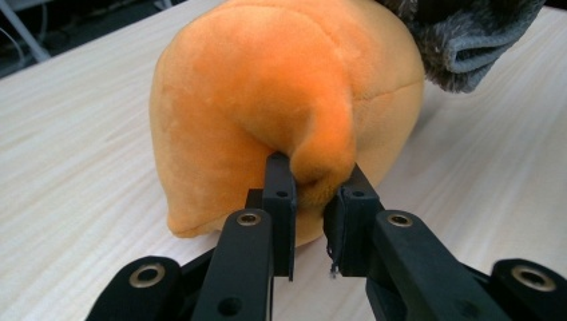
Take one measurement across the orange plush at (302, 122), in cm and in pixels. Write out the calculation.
Physical size ≈ 10.7 cm
Edge pixels: (151, 122), (413, 122)
Size in the image = 413 − 151 = 262 px
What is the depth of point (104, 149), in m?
0.219
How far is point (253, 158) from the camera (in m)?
0.099
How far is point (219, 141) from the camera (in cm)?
11.4
